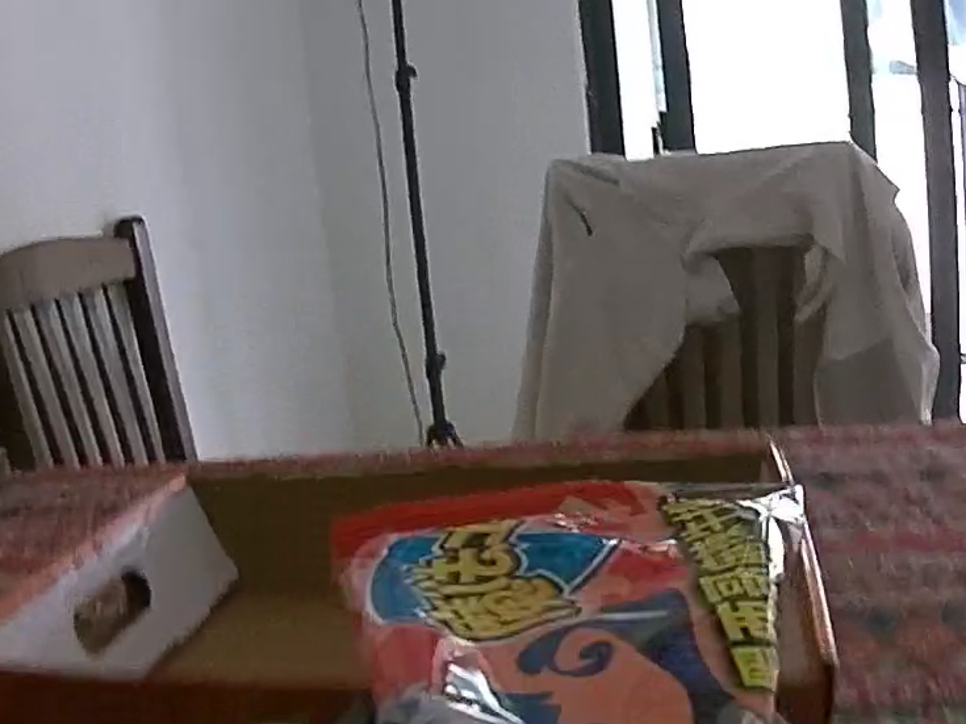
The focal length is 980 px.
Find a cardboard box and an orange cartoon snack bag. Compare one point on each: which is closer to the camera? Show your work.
Cardboard box: pixel (266, 507), depth ≈ 53.1 cm
Orange cartoon snack bag: pixel (572, 661), depth ≈ 11.5 cm
Depths: 11.5 < 53.1
Answer: orange cartoon snack bag
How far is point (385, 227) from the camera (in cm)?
201.8
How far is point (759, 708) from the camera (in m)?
0.107
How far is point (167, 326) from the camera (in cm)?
141.3
